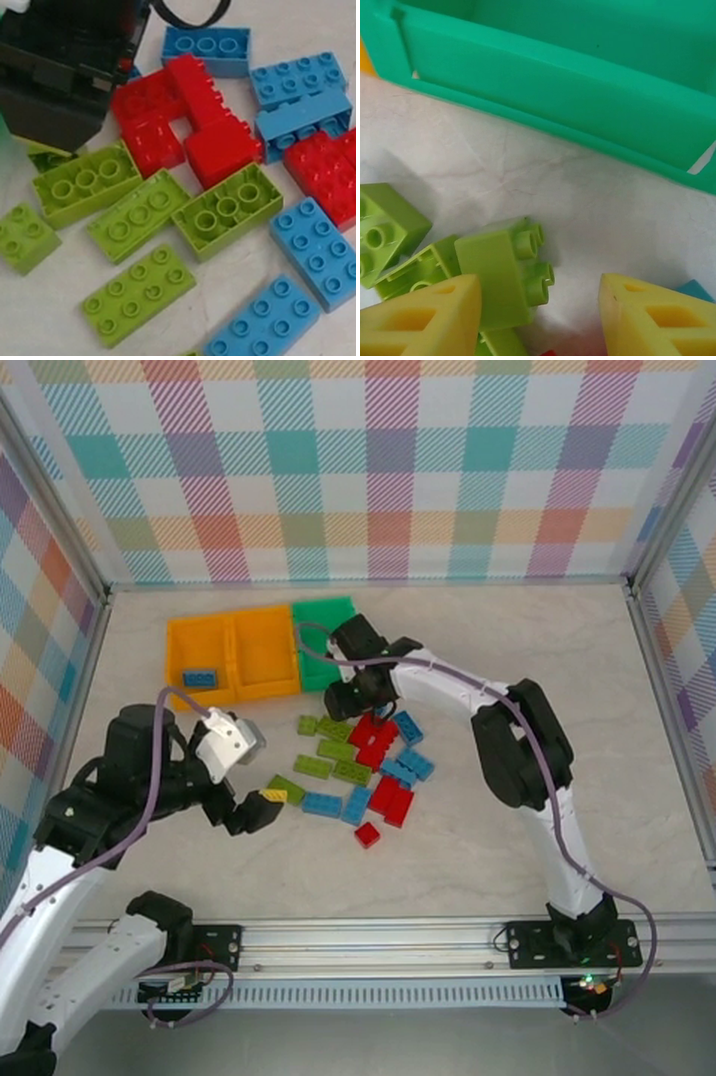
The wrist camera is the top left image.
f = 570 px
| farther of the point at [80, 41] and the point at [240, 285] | the point at [240, 285] |
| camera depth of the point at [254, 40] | 442 millimetres |
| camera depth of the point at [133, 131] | 388 millimetres |
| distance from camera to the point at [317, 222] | 334 millimetres |
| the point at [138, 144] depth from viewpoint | 383 millimetres |
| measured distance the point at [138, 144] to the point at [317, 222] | 128 millimetres |
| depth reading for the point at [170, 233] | 371 millimetres |
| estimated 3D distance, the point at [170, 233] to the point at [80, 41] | 137 millimetres |
